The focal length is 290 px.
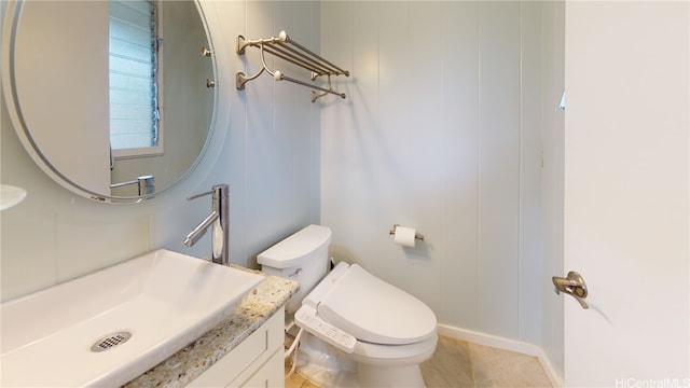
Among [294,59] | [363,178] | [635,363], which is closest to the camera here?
[635,363]

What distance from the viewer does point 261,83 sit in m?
1.37

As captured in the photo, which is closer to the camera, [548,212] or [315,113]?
[548,212]

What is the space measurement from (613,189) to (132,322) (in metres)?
1.07

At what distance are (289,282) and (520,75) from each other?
5.18ft

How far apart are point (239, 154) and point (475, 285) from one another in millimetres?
1501

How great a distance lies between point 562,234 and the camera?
1344 millimetres

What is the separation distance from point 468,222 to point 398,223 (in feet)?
1.36

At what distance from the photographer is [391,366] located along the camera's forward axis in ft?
3.98

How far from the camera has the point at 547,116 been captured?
1.46 m

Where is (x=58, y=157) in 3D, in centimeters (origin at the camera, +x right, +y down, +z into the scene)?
(-67, -9, 67)

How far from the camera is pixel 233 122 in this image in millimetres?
1210

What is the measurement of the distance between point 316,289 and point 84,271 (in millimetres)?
823

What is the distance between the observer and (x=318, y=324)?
1.16 m

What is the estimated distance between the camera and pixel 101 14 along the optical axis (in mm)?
756

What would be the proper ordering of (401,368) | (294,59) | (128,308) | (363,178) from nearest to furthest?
(128,308)
(401,368)
(294,59)
(363,178)

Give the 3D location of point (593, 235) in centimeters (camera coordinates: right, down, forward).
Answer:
(49, 8, 57)

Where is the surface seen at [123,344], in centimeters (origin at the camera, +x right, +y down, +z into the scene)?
(-49, 33, 63)

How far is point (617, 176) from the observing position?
495mm

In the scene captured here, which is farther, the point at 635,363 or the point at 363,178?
the point at 363,178

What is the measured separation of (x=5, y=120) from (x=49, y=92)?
107 millimetres

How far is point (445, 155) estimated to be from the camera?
5.58ft

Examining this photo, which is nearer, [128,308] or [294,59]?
[128,308]
